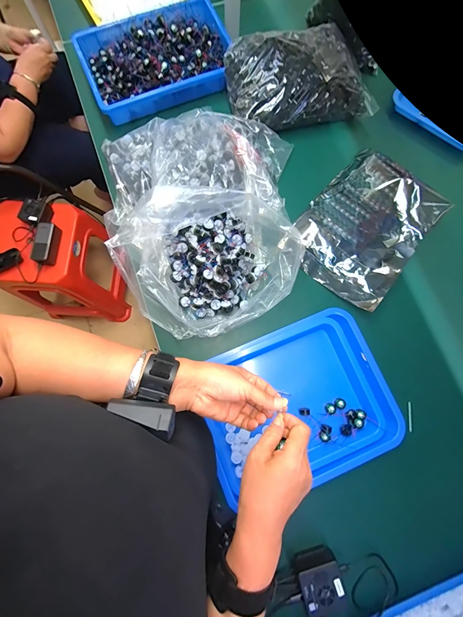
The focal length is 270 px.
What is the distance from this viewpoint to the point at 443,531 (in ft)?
2.076

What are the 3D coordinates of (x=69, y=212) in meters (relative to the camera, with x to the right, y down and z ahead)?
(-0.578, -0.341, 0.960)

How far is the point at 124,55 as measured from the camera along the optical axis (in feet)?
2.307

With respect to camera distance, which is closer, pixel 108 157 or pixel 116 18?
pixel 108 157

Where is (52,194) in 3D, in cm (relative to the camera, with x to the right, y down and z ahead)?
(-66.0, -41.8, 99.2)

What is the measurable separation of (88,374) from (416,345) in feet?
2.349

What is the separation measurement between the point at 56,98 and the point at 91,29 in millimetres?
269

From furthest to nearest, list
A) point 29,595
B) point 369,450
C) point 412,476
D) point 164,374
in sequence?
point 412,476 → point 369,450 → point 164,374 → point 29,595

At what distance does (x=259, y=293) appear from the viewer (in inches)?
23.01

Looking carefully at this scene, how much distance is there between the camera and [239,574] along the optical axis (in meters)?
0.266

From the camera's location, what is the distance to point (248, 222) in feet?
1.880

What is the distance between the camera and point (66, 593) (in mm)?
143

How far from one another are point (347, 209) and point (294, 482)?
0.577m

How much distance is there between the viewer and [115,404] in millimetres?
278

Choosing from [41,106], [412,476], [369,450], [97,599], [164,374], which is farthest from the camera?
[41,106]

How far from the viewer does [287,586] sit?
505mm

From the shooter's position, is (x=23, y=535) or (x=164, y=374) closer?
(x=23, y=535)

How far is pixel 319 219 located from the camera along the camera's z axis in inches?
25.01

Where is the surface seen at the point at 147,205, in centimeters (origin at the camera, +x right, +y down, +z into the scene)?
(-14.8, -18.1, 47.2)

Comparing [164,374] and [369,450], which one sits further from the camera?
[369,450]

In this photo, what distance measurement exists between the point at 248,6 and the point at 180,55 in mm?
434

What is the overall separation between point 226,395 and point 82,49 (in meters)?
0.960

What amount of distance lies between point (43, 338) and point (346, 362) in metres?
0.545
